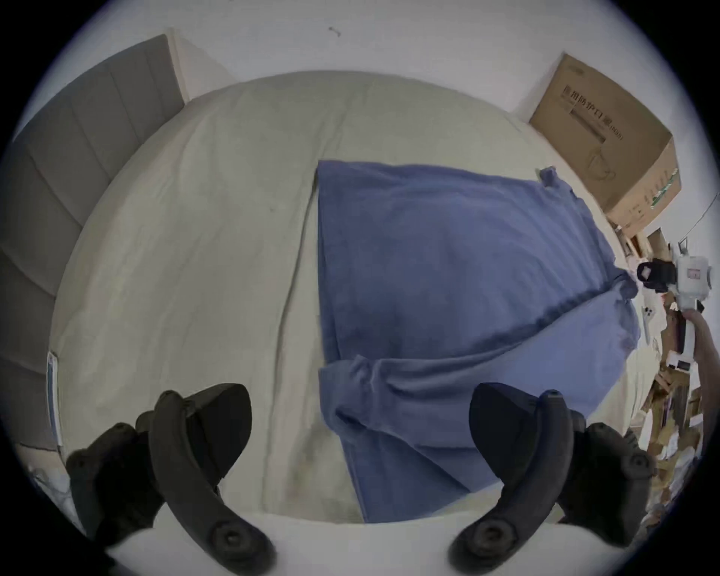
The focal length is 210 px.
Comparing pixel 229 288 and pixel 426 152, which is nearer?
pixel 229 288

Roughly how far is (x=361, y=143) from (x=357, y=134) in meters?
0.03

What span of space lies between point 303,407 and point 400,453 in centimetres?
7.7

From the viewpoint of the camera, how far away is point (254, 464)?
0.11m

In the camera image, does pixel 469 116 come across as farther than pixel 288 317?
Yes

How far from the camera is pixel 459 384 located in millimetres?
143

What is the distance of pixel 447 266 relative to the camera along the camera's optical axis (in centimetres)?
18.3

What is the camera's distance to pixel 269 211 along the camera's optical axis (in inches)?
7.50

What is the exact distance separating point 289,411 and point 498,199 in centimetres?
33.7

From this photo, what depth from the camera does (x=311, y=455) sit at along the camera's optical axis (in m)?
0.12

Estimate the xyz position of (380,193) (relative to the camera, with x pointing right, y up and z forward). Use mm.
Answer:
(21, 101, 211)

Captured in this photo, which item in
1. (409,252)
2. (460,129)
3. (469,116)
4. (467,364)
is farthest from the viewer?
(469,116)

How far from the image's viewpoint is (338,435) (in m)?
0.12

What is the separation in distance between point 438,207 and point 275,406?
0.24m

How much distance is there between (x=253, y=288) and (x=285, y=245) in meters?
0.05

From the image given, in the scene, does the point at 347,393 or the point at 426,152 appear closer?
the point at 347,393

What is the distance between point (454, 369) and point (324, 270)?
0.13 metres

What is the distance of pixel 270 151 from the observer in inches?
9.16

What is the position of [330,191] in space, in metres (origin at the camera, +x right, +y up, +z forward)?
(-0.031, 0.102, 0.206)

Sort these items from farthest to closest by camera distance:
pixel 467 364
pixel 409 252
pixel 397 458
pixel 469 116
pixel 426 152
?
pixel 469 116, pixel 426 152, pixel 409 252, pixel 467 364, pixel 397 458

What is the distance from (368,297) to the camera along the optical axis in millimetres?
165

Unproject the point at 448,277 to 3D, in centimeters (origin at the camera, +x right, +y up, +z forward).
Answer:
(7.8, 1.0, 17.9)

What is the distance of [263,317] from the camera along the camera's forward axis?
5.96 inches
